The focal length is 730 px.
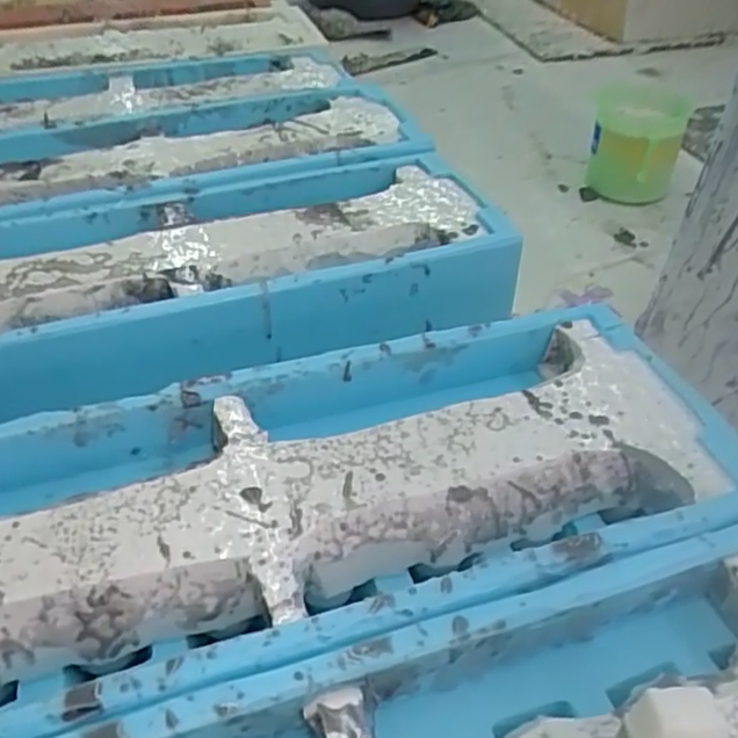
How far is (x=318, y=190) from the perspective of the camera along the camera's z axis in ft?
2.00

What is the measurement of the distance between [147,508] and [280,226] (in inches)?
10.71

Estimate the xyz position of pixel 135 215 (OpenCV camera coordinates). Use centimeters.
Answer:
(-18.2, -11.9, 56.9)

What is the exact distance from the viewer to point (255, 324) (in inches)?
19.00

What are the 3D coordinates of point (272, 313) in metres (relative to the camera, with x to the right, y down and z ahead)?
(-0.064, -0.036, 0.482)

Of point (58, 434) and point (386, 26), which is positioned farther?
point (386, 26)

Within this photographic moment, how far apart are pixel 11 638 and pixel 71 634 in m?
0.02

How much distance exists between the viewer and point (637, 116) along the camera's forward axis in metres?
0.77

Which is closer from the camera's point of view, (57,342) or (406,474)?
(406,474)

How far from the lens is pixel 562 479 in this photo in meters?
0.36

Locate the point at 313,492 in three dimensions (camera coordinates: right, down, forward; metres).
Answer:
(-0.026, 0.057, 0.340)

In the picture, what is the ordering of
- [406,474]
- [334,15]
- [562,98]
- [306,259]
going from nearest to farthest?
1. [406,474]
2. [306,259]
3. [562,98]
4. [334,15]

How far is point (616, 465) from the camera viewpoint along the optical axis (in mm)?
364

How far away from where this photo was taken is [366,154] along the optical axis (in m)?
0.62

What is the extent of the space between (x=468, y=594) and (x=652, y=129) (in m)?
0.59

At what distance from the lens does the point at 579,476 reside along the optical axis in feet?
1.19

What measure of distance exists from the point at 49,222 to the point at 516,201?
478 millimetres

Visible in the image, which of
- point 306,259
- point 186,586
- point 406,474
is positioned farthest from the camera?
point 306,259

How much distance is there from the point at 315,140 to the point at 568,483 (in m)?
0.42

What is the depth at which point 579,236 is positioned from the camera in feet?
2.39

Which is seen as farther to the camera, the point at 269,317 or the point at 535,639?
the point at 269,317

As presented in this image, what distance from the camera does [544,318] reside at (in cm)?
43.1

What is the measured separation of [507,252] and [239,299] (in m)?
0.19
